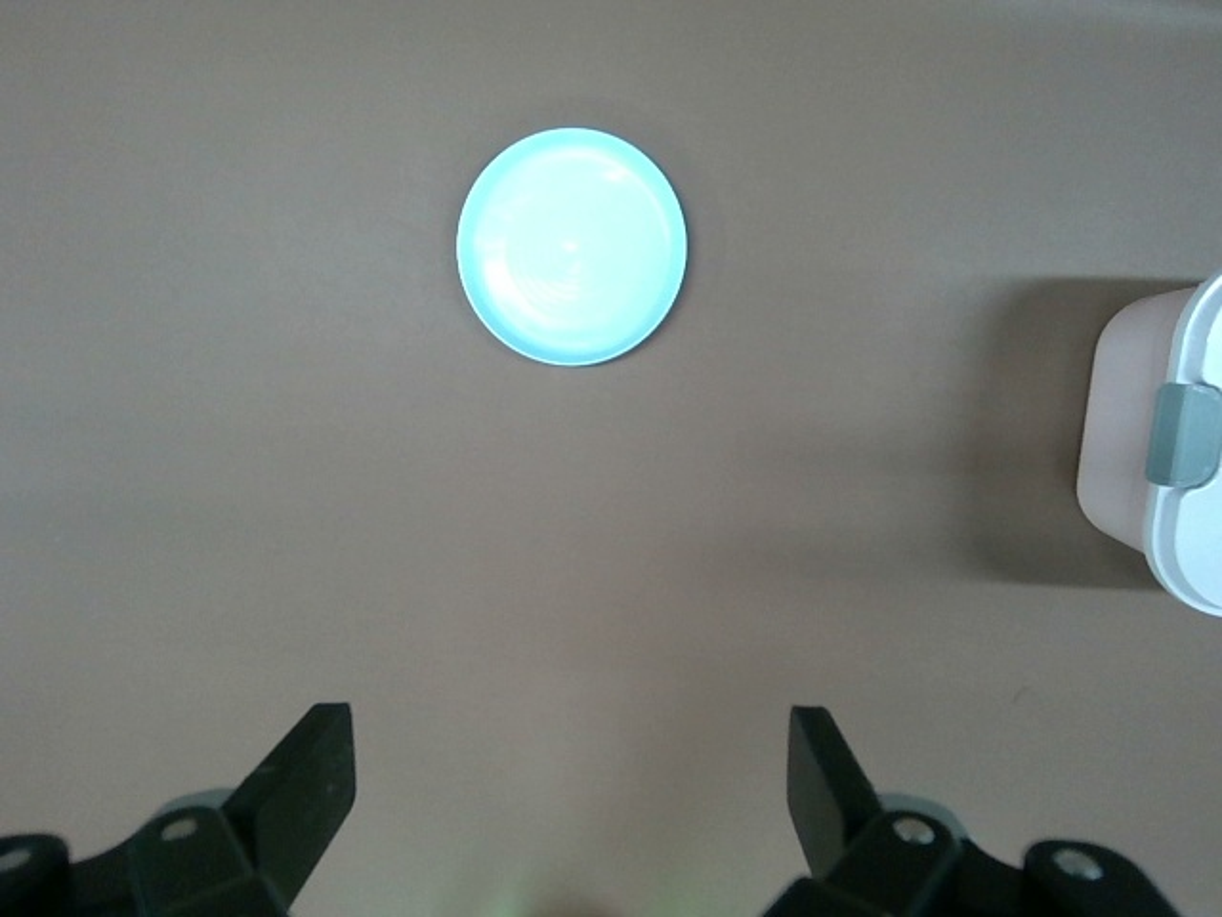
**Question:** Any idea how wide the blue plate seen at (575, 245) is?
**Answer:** 7.3 inches

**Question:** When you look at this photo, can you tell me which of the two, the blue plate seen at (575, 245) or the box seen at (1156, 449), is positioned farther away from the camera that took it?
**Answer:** the blue plate

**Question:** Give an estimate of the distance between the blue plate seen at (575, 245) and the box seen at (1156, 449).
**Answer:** 17.2 inches

